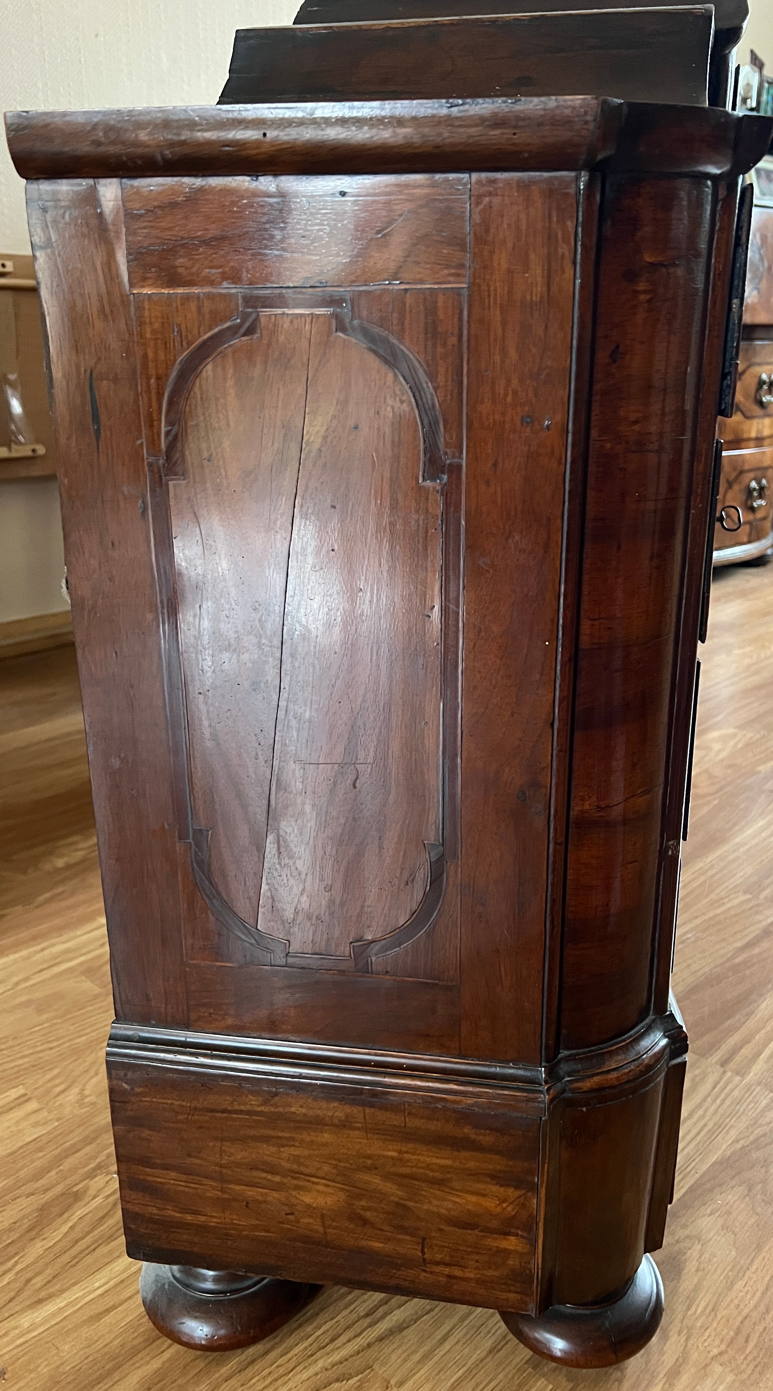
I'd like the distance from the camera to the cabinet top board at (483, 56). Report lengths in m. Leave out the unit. 1.104
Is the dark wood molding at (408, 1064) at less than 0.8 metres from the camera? no
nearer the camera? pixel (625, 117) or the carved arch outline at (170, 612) pixel (625, 117)
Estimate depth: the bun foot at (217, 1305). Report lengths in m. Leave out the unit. 1.325
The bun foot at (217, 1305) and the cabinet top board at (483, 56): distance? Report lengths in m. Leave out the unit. 1.007
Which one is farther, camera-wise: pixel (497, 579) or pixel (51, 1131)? pixel (51, 1131)
